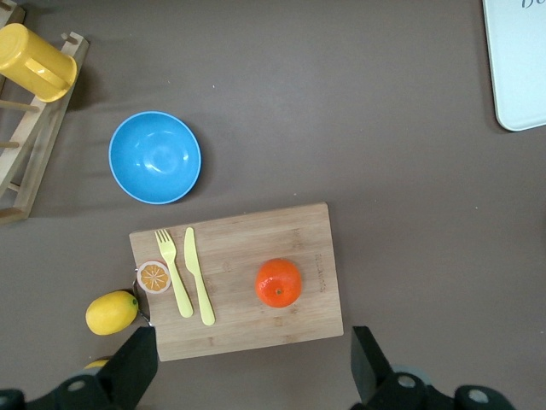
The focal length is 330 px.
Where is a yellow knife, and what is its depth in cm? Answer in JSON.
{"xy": [190, 251], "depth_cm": 54.5}
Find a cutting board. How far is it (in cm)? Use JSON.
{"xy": [235, 243], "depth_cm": 54.7}
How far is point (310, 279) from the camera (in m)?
0.560
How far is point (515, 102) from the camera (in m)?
0.521
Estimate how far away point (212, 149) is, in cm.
53.0
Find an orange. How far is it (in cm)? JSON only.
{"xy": [277, 286], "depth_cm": 50.0}
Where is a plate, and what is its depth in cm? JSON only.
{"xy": [154, 153], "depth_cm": 51.5}
